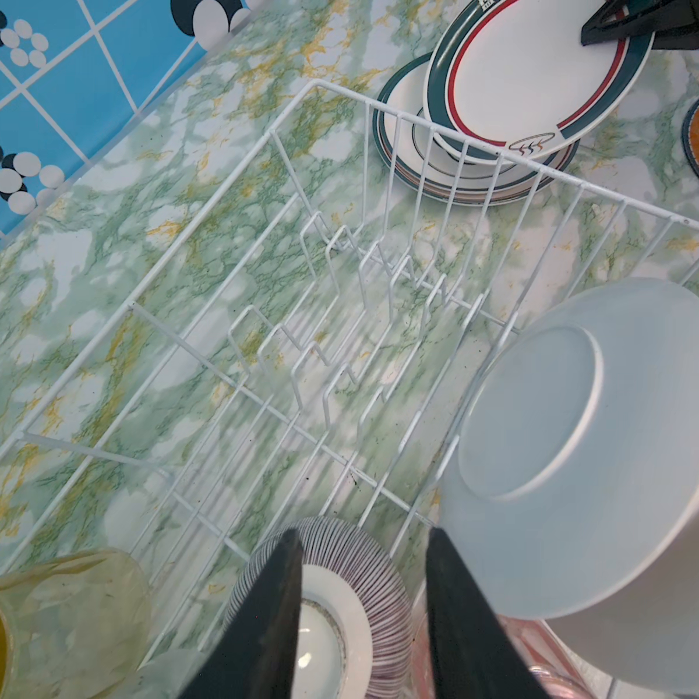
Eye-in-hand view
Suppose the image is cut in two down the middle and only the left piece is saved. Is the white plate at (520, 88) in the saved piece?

no

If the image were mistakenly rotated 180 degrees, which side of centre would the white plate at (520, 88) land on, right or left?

left

